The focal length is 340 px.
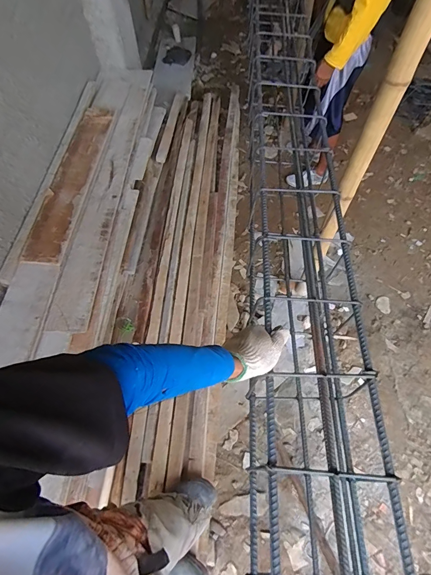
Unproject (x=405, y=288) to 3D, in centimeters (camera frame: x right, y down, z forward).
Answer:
(103.3, 0.4, 185.0)

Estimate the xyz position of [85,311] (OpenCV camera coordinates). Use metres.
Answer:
(-0.520, 0.097, 1.365)

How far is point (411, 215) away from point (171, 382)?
2.201m

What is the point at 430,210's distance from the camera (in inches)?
83.48

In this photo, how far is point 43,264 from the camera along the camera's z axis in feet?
4.572

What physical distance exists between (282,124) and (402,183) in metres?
1.495

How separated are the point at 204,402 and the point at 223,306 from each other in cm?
48.9

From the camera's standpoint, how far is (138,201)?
71.03 inches

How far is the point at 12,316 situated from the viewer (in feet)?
4.279

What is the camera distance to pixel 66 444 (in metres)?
0.263

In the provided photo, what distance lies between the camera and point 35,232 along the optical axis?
1489 mm

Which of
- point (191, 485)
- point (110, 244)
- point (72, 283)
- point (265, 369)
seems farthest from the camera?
point (110, 244)

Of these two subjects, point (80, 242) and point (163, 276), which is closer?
point (80, 242)

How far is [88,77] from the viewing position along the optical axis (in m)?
1.993

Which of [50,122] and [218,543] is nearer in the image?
[218,543]

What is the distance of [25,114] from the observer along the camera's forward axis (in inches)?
56.78

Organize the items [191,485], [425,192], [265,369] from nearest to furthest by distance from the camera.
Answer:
[265,369], [191,485], [425,192]

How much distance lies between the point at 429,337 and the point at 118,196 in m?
1.693

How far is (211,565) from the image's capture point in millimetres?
1240

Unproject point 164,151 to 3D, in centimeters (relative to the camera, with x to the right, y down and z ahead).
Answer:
(-33.0, -87.7, 218.9)

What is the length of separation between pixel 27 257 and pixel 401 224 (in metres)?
2.048

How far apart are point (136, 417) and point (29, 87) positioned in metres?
1.476

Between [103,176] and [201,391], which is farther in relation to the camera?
[103,176]
